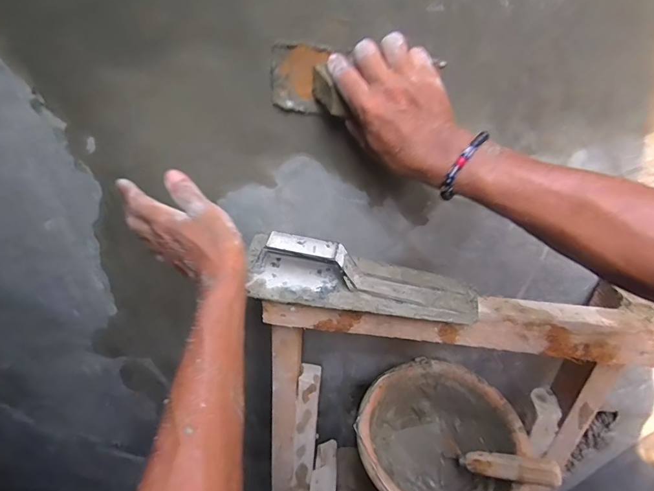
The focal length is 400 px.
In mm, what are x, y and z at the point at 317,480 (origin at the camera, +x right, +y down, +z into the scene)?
(-19, 438, 764)

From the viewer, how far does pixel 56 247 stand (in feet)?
2.08

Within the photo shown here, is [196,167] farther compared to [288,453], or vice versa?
[288,453]

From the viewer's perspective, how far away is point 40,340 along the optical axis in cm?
88.5

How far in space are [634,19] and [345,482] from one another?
0.77 meters

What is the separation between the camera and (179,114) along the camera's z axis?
0.45m

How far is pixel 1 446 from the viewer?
1.51m

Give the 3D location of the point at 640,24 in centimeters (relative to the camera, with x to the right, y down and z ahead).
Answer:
(26.4, -18.7, 33.9)

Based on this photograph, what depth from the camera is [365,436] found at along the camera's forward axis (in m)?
0.63

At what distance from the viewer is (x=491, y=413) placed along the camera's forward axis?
700 mm

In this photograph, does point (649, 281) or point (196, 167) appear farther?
point (196, 167)

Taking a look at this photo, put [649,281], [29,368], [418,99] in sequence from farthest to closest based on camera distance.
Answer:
[29,368] → [418,99] → [649,281]

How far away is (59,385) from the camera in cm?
103.7

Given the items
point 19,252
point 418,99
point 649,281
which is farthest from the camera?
point 19,252

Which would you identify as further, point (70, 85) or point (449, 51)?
point (70, 85)

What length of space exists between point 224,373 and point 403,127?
24.9 cm

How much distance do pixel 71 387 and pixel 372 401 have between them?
822 millimetres

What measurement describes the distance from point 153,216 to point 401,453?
0.59 m

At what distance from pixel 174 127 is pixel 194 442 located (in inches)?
13.46

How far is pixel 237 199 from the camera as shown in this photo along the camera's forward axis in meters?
0.53

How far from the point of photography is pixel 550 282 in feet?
1.90

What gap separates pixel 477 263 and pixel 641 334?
0.20 metres

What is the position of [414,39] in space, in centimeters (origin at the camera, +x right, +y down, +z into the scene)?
(8.1, -18.9, 36.4)
